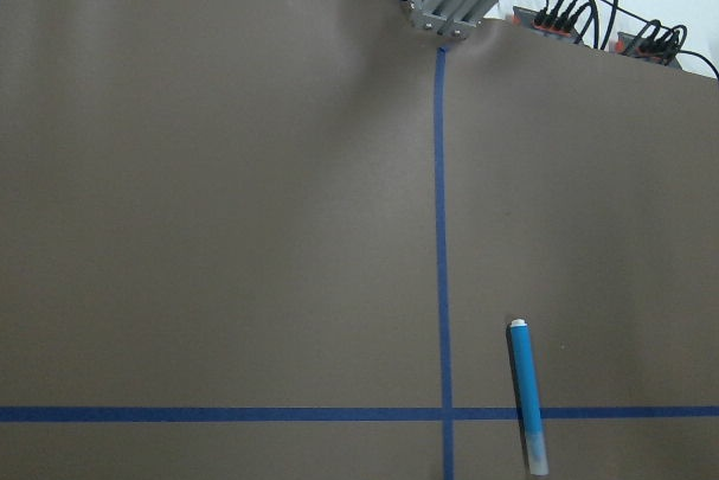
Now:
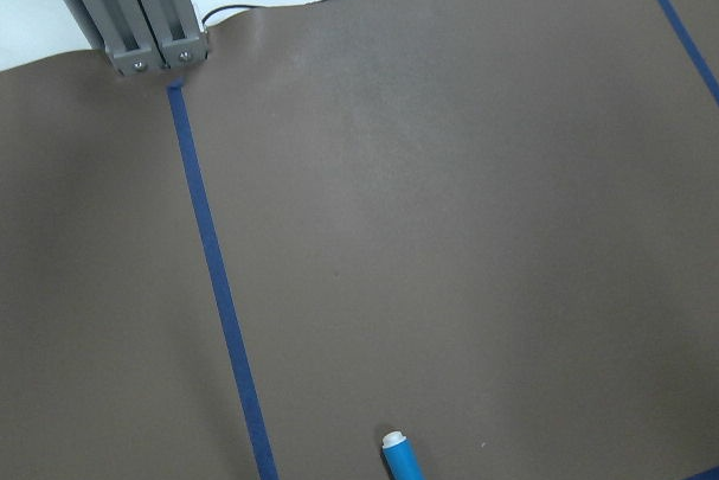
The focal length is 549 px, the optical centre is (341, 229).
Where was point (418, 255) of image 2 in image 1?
[555, 224]
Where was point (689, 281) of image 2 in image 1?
[690, 303]
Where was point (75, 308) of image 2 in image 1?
[351, 167]
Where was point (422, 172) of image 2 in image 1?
[570, 174]
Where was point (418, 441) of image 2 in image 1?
[528, 331]
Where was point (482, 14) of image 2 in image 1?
[628, 90]
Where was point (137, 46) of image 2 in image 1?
[439, 14]
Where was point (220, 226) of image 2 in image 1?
[448, 155]
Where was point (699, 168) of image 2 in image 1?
[714, 241]
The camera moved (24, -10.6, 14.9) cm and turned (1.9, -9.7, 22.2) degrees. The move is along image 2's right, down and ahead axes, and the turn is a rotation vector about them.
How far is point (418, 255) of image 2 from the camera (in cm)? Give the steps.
Match in image 1: (555, 224)
Lens distortion: small
Corrected for the turn = (555, 224) rotated by (-1.9, 9.7, -22.2) degrees = (651, 136)
Shift in x = 651 − 418 = 233 px
Pixels from centre = 651 − 341 = 310 px
Depth = (focal length × move right − pixels from centre × move ahead) / shift = (549 × 24 − 310 × 14.9) / 233 = (13176 − 4619) / 233 = 8557 / 233 = 36.7 cm
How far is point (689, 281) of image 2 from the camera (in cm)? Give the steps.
Match in image 1: (690, 303)
Lens distortion: small
Corrected for the turn = (690, 303) rotated by (-1.9, 9.7, -22.2) degrees = (843, 156)
Shift in x = 843 − 689 = 154 px
Pixels from centre = 843 − 341 = 502 px
Depth = (focal length × move right − pixels from centre × move ahead) / shift = (549 × 24 − 502 × 14.9) / 154 = (13176 − 7479.8) / 154 = 5696.2 / 154 = 37.0 cm
